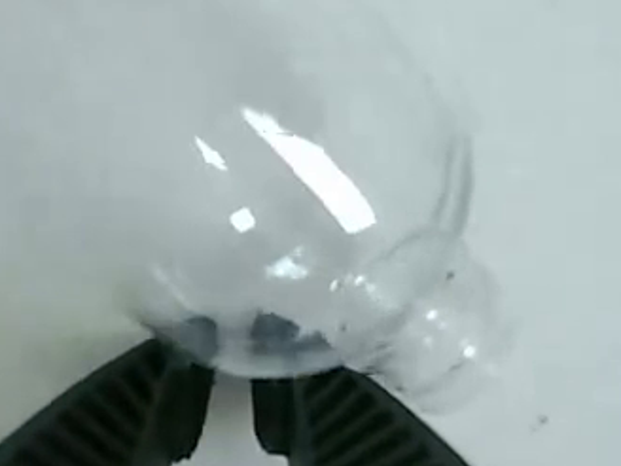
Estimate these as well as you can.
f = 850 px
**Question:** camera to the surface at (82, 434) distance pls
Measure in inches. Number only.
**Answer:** 4.2

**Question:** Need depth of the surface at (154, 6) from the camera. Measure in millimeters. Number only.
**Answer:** 133

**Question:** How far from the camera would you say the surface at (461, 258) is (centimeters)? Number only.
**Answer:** 15.4

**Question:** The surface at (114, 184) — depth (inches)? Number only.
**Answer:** 5.3

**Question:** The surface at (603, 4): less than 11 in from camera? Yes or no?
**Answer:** yes

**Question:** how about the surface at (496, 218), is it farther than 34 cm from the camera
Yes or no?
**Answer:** no

